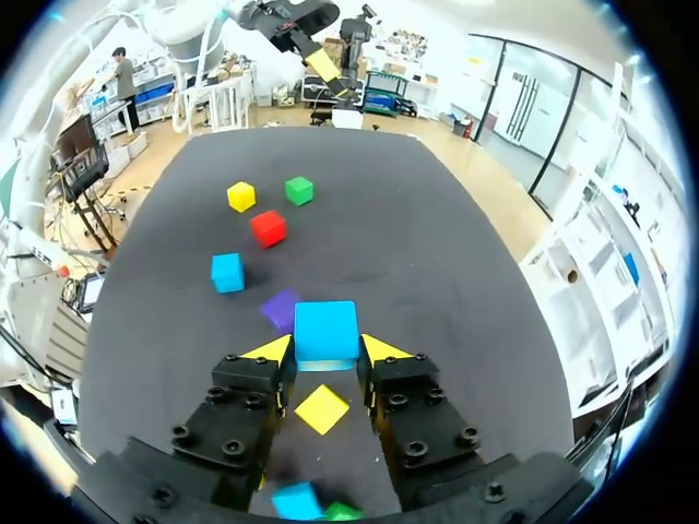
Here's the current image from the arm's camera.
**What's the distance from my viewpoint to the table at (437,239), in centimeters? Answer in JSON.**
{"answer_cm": 33.2}

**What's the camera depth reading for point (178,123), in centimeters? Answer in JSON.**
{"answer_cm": 261.6}

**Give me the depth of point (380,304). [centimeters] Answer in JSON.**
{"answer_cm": 25.1}

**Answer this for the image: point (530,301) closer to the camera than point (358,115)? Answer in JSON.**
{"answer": true}

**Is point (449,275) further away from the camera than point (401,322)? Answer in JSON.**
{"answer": true}

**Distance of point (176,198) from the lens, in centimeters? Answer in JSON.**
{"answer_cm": 33.0}

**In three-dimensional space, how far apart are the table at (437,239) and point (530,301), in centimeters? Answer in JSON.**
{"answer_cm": 20.0}

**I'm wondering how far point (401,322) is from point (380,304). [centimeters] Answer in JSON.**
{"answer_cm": 3.2}

